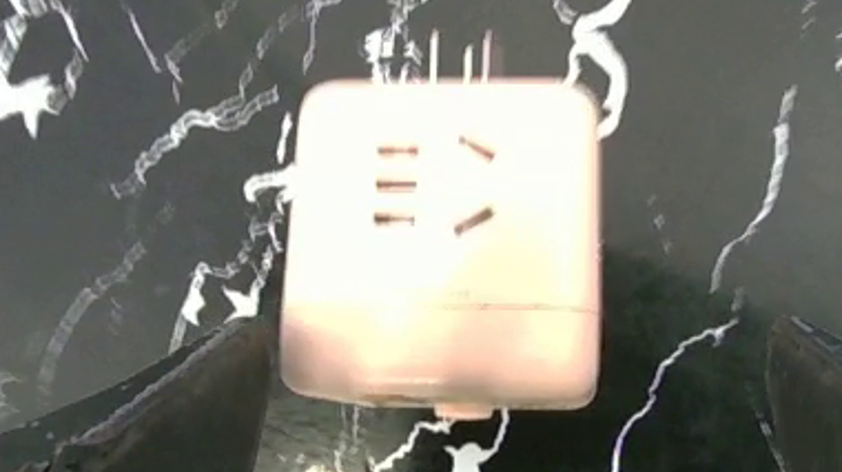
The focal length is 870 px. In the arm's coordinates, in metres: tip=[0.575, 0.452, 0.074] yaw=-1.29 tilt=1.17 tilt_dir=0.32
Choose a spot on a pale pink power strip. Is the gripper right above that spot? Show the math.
Pale pink power strip: at (444, 211)
Spot straight below the gripper: (514, 339)
Error right in the picture ≈ -0.012 m
Error up in the picture ≈ 0.021 m
Picture right, in the arm's axes = (cos(yaw), sin(yaw)) = (cos(-1.29), sin(-1.29)) = (0.277, -0.961)
Picture up, in the arm's axes = (-sin(yaw), cos(yaw)) = (0.961, 0.277)
Move = error right × picture right + error up × picture up = -0.012 × (0.277, -0.961) + 0.021 × (0.961, 0.277) = (0.017, 0.017) m
New position = tip + move = (0.575, 0.452) + (0.017, 0.017) = (0.592, 0.469) m
Distance to move = √(0.017² + 0.017²) = 0.024 m
Lined up (within 0.02 m)? 0.024 ≥ 0.02, so no
